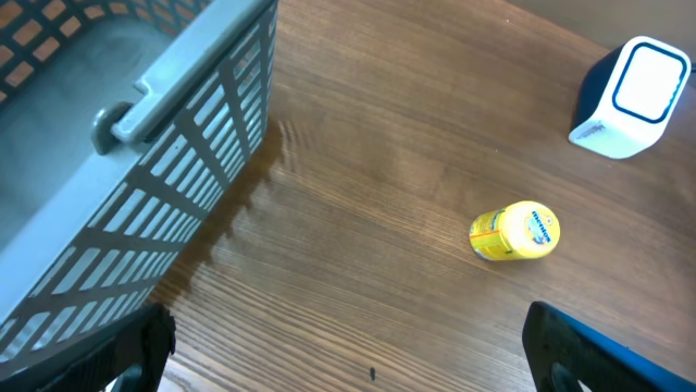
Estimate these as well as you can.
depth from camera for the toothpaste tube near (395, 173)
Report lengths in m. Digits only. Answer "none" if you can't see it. none
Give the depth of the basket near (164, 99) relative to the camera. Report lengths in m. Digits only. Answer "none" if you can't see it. 0.128
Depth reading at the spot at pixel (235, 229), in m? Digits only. 0.396
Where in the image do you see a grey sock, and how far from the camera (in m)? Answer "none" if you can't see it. none
